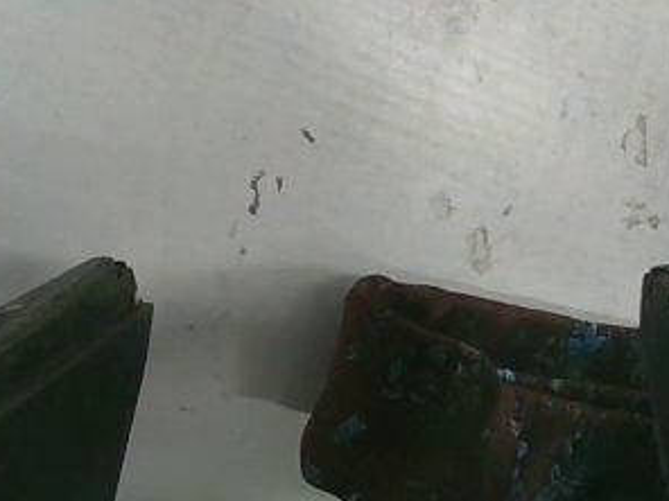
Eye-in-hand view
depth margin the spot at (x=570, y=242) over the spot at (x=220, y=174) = 2.3 in
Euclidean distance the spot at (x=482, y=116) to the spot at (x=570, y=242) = 1.8 in
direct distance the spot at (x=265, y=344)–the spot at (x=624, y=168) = 4.5 in
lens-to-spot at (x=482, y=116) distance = 8.9 in
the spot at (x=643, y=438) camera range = 10.3 in
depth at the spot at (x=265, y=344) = 8.1 in
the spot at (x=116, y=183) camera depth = 7.2 in
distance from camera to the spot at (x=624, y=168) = 10.1 in
